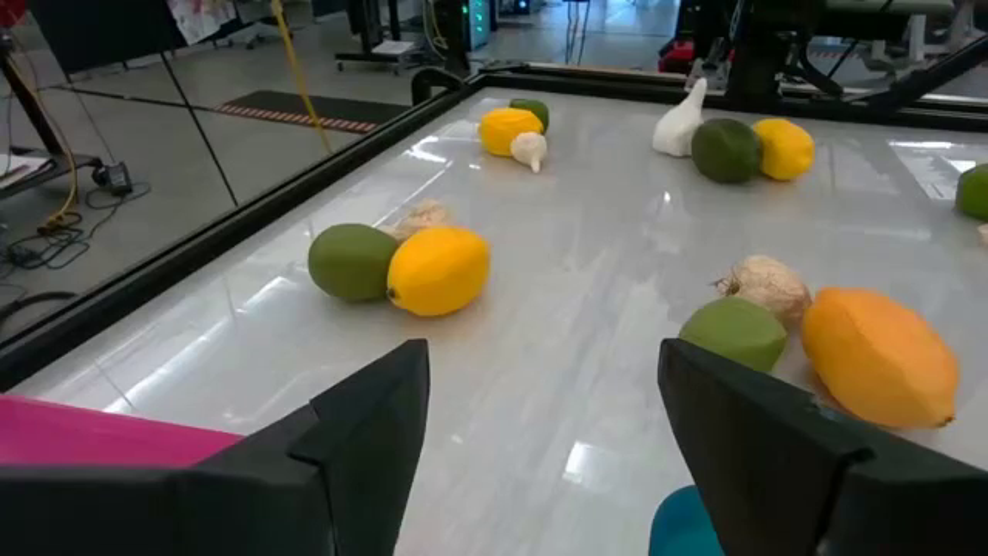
Based on the wrist camera, what up or down move of the end effector aligns it with the dark green oval toy fruit located at (726,145) (millimetres)? -> 19 millimetres up.
Along the approach axis only, how far from the fingertips to the dark green oval toy fruit located at (726,145) (millimetres)? -> Roughly 357 millimetres.
State the distance between the gripper fingertips and the garlic bulb located at (763,280). Use millimetres. -> Roughly 217 millimetres.
If we only count the gripper's forward direction, how far is the yellow fruit located at (880,354) from the fingertips (millimetres)? -> Roughly 97 millimetres.
Do we move right or left to line up with the yellow fruit located at (880,354)? -> Right.
Give me the side offset to the dark green oval toy fruit located at (726,145), measured from the fingertips. Use millimetres. -> 189 millimetres right.
